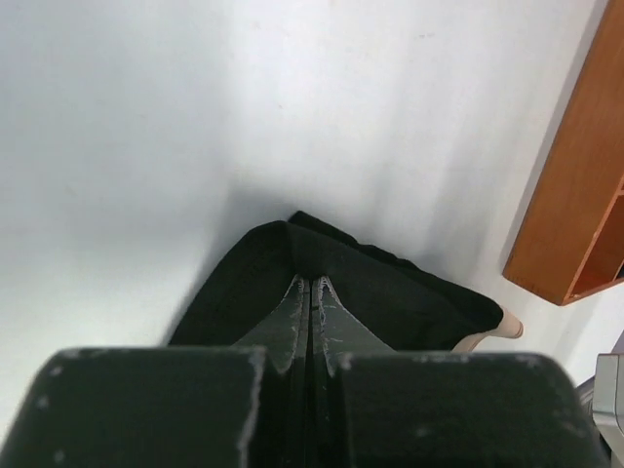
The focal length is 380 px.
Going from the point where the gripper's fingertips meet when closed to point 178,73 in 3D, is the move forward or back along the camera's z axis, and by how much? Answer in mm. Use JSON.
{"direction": "back", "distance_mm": 28}

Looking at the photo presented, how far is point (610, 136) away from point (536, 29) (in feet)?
0.307

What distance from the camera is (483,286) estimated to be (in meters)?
0.301

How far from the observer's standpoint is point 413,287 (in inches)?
8.18

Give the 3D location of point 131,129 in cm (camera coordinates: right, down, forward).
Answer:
(-5.8, -3.4, 12.0)

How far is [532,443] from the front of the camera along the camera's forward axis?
0.029 meters

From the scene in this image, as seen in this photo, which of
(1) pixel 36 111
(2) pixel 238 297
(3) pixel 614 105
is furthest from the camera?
(3) pixel 614 105

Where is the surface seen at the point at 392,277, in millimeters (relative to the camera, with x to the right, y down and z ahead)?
(42, 21, 199)

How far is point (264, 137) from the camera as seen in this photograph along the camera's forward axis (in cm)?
14.7

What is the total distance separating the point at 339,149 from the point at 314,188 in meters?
0.021

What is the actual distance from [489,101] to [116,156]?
0.195 m

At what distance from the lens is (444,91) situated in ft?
0.623

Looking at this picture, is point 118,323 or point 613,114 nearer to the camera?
point 118,323

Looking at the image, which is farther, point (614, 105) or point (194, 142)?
point (614, 105)

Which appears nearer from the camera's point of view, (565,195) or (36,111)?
(36,111)

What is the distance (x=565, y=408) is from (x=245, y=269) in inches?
5.45

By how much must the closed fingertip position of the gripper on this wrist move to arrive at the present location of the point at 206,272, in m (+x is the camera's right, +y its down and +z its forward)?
(-0.043, -0.003, 0.008)

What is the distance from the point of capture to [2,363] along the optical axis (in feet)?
0.419

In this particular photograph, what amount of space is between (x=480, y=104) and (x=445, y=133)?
29 mm

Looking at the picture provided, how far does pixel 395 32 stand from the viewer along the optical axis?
0.526ft

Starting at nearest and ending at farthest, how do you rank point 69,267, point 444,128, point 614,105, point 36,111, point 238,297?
1. point 36,111
2. point 69,267
3. point 238,297
4. point 444,128
5. point 614,105

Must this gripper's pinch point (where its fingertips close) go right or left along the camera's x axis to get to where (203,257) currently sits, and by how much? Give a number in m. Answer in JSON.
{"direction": "left", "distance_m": 0.043}

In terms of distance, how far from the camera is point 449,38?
178 mm

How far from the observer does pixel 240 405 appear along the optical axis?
0.102ft

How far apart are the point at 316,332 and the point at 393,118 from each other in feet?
0.415

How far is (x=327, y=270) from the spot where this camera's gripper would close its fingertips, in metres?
0.026

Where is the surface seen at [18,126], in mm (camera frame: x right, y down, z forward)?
(-83, -31, 105)
